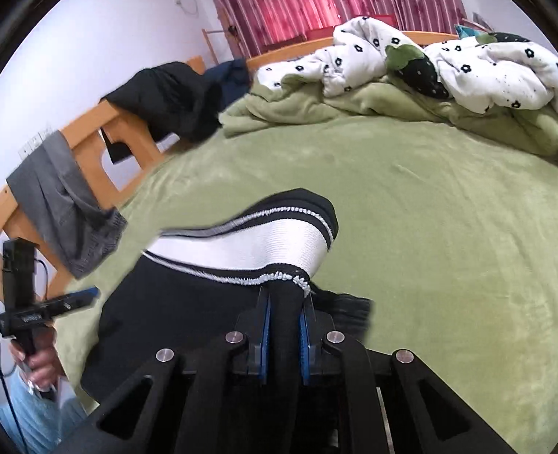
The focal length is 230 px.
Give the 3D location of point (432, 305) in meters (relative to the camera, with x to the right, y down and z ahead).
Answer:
(0.153, 0.077, 0.180)

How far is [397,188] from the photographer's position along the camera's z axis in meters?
0.315

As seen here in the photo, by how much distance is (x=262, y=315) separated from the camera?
8.6 cm

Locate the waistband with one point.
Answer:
(252, 245)

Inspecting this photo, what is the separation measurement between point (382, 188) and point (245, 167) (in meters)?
0.330

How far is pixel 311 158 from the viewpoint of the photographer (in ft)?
1.510

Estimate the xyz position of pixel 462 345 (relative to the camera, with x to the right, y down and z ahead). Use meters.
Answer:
(0.170, 0.108, 0.137)

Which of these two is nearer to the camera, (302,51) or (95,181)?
(95,181)

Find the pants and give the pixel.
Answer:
(193, 308)

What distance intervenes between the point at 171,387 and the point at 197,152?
0.865m

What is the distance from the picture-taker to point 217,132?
0.931 m

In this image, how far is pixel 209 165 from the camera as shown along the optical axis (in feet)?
2.123

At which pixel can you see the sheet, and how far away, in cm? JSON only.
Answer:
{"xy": [445, 242], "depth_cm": 22.2}

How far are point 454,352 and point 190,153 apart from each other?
95.6 centimetres

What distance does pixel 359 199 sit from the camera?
32.5 centimetres

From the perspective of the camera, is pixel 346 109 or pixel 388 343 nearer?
pixel 388 343

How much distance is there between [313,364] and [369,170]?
0.367m

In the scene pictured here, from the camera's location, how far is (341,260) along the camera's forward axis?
259 millimetres

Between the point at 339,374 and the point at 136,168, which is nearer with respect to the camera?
the point at 339,374

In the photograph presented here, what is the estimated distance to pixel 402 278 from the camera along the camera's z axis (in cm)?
21.4
